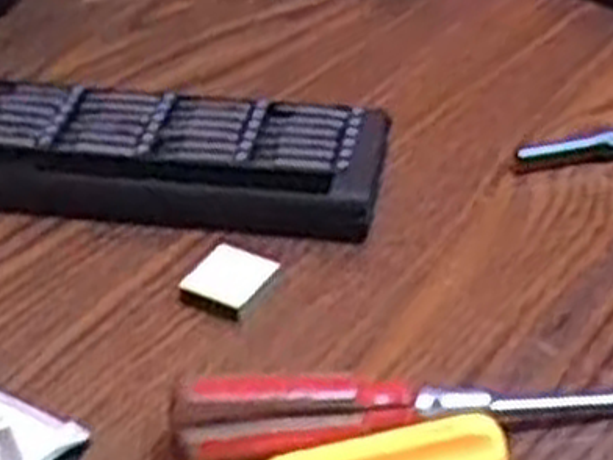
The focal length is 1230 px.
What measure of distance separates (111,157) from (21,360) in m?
0.090

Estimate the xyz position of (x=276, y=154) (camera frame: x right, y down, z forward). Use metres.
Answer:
(-0.010, -0.026, 0.426)

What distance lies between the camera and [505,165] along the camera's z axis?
43.8 cm

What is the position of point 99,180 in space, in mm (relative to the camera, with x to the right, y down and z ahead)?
(-70, -17, 422)

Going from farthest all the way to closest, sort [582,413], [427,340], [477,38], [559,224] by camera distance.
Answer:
[477,38]
[559,224]
[427,340]
[582,413]

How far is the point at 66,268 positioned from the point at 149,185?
0.041m

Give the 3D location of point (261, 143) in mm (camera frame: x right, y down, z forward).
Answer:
(-15, -30, 431)

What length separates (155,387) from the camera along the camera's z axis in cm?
35.4

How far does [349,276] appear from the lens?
0.394m

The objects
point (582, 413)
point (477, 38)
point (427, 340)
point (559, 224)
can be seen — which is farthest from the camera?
point (477, 38)

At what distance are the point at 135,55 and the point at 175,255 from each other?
144 mm

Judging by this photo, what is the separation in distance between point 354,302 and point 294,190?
49mm

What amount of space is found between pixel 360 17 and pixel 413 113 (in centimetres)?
7.1

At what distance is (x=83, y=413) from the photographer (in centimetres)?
34.8

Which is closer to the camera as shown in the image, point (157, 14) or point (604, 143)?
point (604, 143)

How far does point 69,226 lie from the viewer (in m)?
0.416

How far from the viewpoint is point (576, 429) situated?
33.7cm

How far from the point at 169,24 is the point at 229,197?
0.144 metres

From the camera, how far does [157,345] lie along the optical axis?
370mm

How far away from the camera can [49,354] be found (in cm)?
36.7

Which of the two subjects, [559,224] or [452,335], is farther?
[559,224]

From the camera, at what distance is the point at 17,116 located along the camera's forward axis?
1.457 feet
